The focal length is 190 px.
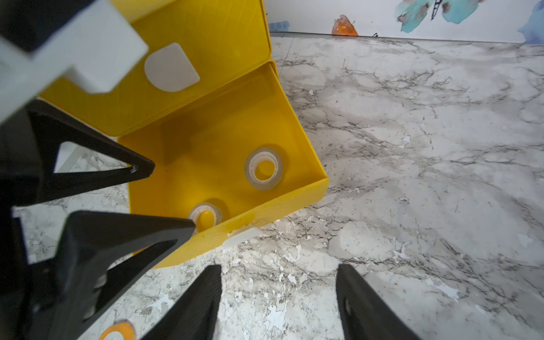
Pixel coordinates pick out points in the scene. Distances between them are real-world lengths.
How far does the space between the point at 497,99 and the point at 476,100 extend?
0.027 m

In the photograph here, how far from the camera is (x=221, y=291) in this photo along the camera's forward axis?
9.8cm

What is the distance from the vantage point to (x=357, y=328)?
77 millimetres

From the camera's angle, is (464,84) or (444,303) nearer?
(444,303)

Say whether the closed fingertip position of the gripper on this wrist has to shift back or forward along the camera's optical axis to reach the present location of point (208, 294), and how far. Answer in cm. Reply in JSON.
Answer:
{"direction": "back", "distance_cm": 1.7}

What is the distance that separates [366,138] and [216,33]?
25.5cm

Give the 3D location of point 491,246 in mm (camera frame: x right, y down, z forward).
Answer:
(260, 87, 227)

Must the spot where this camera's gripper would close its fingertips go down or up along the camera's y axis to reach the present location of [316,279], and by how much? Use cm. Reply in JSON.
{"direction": "down", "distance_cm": 8.4}

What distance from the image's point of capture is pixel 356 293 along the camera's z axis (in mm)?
74

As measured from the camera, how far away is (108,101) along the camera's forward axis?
0.166m

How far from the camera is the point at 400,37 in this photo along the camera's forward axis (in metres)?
0.398

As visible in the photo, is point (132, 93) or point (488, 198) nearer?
point (132, 93)

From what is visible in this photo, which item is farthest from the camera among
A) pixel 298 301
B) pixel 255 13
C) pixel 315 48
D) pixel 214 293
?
pixel 315 48

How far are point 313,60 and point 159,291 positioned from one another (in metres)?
0.470

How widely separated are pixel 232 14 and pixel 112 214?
159 mm

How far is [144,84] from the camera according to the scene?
0.549ft

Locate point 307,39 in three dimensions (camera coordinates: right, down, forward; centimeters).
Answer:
(7.6, -27.0, 42.6)

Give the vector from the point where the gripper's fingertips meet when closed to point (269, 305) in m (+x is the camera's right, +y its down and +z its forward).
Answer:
(-0.006, 0.114, 0.151)

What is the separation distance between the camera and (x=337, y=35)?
1.417 feet

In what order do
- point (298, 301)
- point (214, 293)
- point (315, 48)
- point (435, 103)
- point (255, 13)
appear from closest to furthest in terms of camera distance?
point (214, 293) < point (255, 13) < point (298, 301) < point (435, 103) < point (315, 48)

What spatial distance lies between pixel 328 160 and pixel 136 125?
0.257 meters

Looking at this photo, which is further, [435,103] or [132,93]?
[435,103]

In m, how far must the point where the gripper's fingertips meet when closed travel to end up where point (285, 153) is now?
0.156

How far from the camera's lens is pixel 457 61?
0.332 meters

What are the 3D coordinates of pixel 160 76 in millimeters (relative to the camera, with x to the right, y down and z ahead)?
(-96, -73, 162)

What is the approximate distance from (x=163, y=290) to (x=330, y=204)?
10.68 inches

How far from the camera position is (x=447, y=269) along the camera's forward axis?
0.741ft
